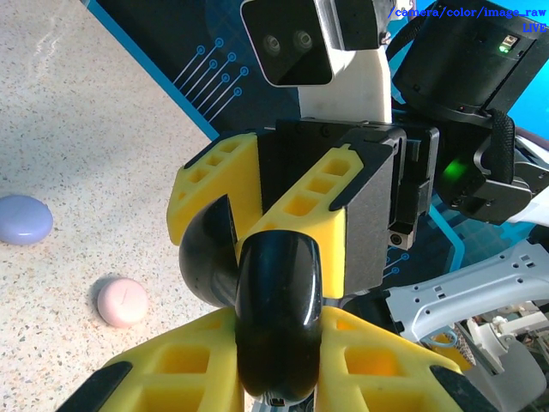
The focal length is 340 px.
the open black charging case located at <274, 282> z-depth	2.8 inches.
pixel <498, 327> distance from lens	47.6 inches.
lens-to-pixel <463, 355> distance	32.7 inches.
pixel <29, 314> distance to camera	10.8 inches.
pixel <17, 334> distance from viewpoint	10.3 inches.
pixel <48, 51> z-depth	18.7 inches.
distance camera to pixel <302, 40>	5.7 inches.
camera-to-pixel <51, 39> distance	19.4 inches.
